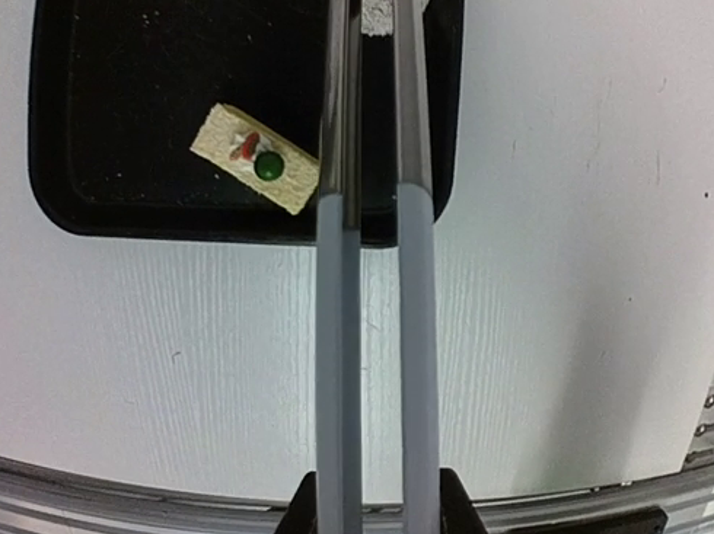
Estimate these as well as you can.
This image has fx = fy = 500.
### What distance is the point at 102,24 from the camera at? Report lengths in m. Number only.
0.246

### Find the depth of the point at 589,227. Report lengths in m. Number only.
0.284

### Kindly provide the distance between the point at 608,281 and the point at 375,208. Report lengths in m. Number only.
0.158

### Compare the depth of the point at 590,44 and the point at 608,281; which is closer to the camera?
point at 590,44

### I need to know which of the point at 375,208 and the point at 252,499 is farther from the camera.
point at 252,499

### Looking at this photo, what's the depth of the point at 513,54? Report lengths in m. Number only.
0.256

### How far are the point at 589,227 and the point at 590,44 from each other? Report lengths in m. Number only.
0.113

